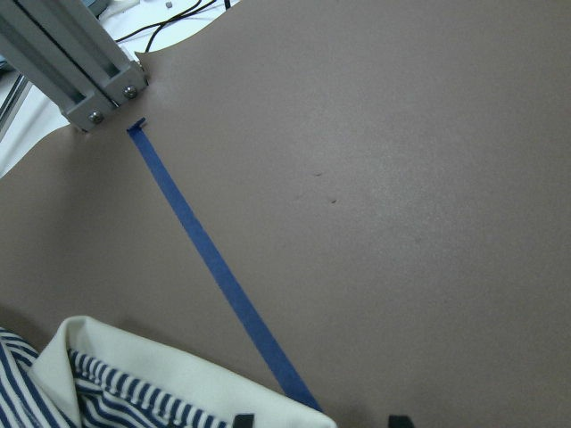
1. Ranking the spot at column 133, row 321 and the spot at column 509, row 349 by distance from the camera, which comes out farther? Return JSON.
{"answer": "spot at column 133, row 321"}
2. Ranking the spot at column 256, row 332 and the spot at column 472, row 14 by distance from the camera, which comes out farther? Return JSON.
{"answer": "spot at column 472, row 14"}
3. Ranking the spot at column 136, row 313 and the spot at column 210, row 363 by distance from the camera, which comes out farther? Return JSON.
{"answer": "spot at column 136, row 313"}
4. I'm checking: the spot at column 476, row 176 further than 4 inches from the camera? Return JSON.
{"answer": true}
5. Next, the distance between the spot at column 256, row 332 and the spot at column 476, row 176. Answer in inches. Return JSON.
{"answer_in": 5.5}
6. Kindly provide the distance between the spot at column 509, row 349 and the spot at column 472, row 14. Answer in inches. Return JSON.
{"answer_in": 8.3}
